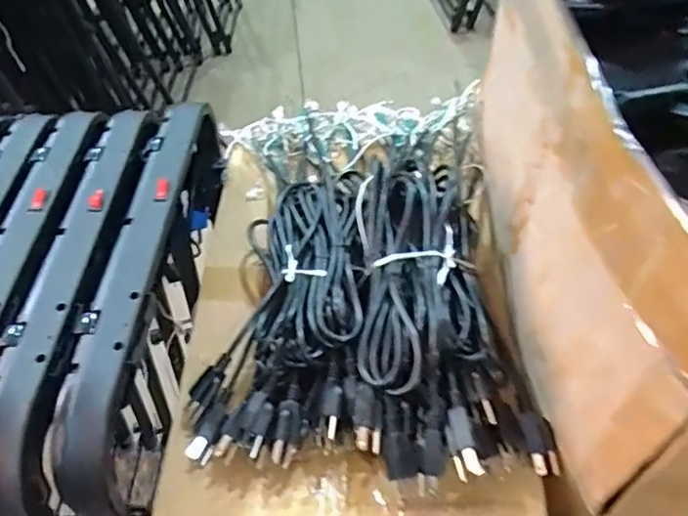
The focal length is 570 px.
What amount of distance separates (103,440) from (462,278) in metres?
0.338

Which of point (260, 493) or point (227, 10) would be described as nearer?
point (260, 493)

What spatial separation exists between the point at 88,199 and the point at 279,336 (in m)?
0.240

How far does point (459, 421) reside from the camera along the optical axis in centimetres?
46.8

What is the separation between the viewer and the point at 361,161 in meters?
0.750

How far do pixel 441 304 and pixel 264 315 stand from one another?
17.3 cm

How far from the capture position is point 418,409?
0.500 m

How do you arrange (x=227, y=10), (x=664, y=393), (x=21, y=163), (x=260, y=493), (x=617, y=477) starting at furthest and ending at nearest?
1. (x=227, y=10)
2. (x=21, y=163)
3. (x=260, y=493)
4. (x=617, y=477)
5. (x=664, y=393)

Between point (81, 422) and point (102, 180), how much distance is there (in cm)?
25.7

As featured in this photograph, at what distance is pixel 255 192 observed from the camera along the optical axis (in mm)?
755

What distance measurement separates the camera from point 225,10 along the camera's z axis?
8.588ft

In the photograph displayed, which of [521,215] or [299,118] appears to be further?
[299,118]

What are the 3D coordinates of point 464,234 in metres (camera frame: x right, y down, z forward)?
(0.125, -0.025, 0.597)

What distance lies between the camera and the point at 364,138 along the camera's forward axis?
779mm

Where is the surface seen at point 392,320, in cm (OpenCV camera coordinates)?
(4.4, 5.6, 52.3)

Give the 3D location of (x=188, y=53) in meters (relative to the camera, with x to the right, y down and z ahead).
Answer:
(-0.644, -0.846, 2.376)

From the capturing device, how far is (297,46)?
270.3cm

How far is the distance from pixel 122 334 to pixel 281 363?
0.144 meters

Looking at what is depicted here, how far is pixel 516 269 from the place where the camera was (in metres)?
0.573

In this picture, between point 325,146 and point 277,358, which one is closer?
point 277,358

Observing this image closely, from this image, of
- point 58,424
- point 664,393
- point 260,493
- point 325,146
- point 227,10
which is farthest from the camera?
point 227,10

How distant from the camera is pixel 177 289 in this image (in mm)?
1055

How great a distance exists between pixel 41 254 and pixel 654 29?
592 millimetres
